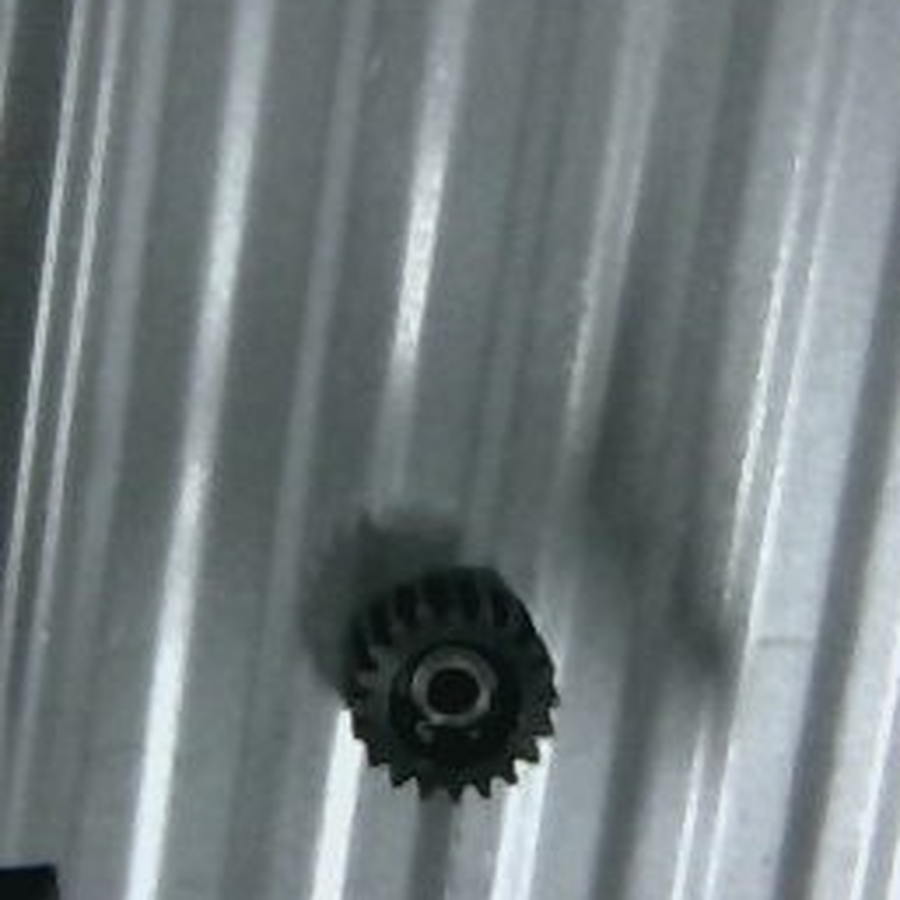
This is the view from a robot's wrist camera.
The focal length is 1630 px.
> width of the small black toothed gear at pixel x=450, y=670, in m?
0.021 metres
